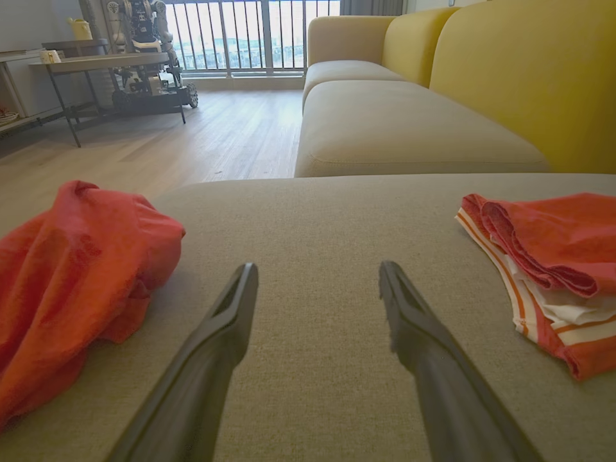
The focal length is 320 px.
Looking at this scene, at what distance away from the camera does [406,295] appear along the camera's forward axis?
0.287 ft

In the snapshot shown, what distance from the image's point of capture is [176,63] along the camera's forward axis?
2.488m

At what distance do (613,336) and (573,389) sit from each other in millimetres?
48

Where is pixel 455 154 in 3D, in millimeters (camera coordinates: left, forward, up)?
(-321, 668, 166)

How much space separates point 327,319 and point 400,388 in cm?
7.1

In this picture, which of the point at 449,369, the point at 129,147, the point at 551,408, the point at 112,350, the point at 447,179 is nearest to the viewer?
the point at 449,369

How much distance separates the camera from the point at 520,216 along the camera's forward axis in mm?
272

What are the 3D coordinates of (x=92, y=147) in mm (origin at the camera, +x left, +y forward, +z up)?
(1260, 1826, 487)

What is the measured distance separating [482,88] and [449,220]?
2.737 ft

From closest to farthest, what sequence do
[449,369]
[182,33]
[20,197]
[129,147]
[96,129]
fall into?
1. [449,369]
2. [20,197]
3. [129,147]
4. [96,129]
5. [182,33]

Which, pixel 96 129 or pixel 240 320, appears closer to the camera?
pixel 240 320

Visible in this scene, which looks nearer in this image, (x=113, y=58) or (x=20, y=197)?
(x=20, y=197)

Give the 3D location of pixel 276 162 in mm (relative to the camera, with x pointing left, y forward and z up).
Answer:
(156, 1580, 344)

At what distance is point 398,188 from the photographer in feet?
1.415

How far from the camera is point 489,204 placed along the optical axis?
0.291 meters

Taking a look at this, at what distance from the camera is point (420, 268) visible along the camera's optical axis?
0.948 feet

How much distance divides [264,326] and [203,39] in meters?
3.774

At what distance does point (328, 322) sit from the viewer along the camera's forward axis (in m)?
0.244

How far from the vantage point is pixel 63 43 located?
82.15 inches

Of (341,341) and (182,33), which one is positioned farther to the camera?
(182,33)

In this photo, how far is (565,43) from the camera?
2.058ft

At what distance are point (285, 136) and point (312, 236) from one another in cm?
168.8

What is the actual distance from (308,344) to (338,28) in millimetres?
2669
